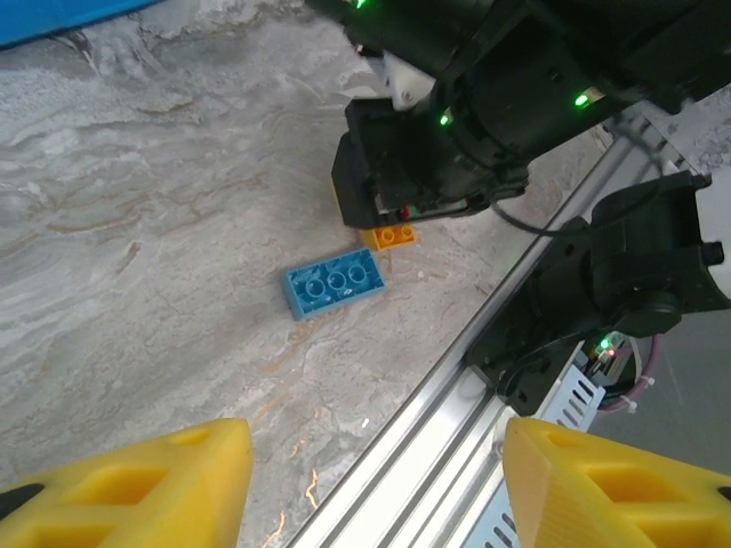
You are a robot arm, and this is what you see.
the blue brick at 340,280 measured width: 3 centimetres.
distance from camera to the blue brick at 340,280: 31 centimetres.
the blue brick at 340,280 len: 7 centimetres.
